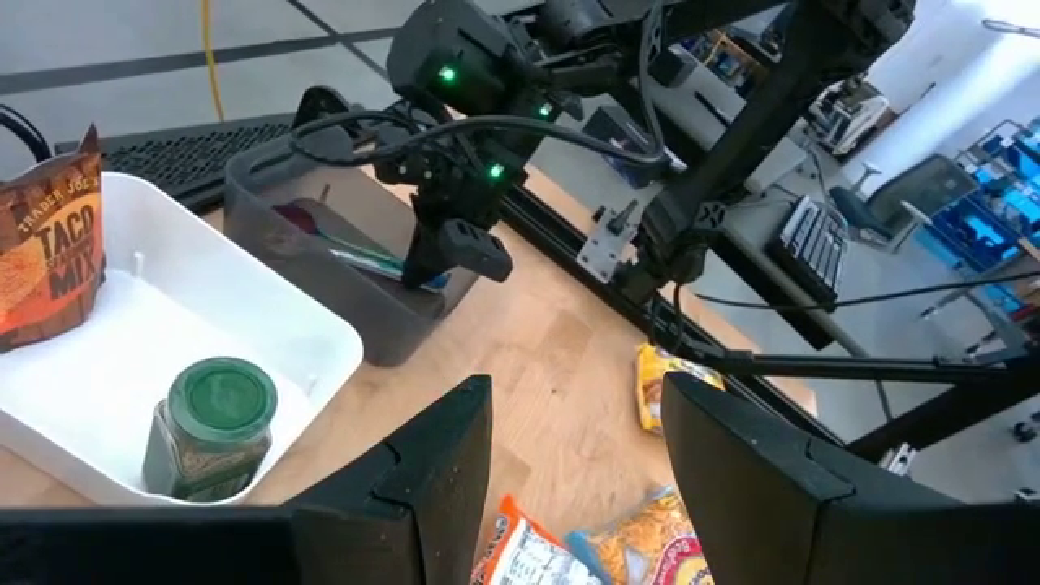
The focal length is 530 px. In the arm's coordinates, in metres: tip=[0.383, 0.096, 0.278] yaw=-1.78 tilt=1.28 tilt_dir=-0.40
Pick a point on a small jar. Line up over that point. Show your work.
Small jar: at (215, 413)
Where the gripper would land: below the image
Gap right in the image ≈ -0.073 m
Gap up in the image ≈ 0.072 m
Image right, in the arm's axes = (cos(yaw), sin(yaw)) = (cos(-1.78), sin(-1.78)) = (-0.208, -0.978)
Image up, in the arm's axes = (-sin(yaw), cos(yaw)) = (0.978, -0.208)
Move = gap right * image right + gap up * image up = -0.073 * (-0.208, -0.978) + 0.072 * (0.978, -0.208) = (0.086, 0.056) m
Goal = tip + move = (0.383, 0.096) + (0.086, 0.056) = (0.469, 0.152) m
Distance to move = sqrt(0.086^2 + 0.056^2) = 0.103 m
Lined up before moving (within 0.02 m)? 0.103 >= 0.02, so no
